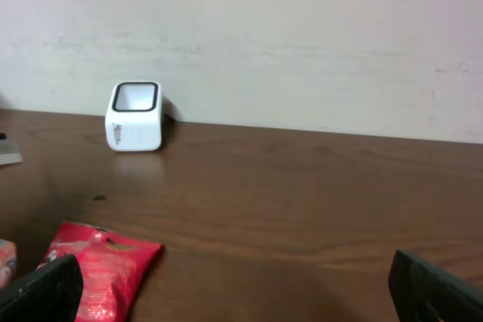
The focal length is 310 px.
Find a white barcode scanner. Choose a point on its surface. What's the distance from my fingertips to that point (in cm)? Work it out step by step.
Where the fingertips would meet: pixel (230, 281), depth ≈ 9.5 cm
White barcode scanner: pixel (133, 116), depth ≈ 47.8 cm
Forward = object depth - fingertip depth = 47.8 - 9.5 = 38.3 cm
Right of the fingertips ≈ -15.1 cm
Down from the fingertips ≈ -11.6 cm
Distance = √(forward² + right² + down²) = √(38.3² + (-15.1)² + (-11.6)²) = 42.8 cm
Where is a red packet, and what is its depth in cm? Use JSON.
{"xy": [114, 256], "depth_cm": 27.1}
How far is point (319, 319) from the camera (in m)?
0.257
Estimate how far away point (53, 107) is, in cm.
64.7
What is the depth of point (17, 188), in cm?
41.2
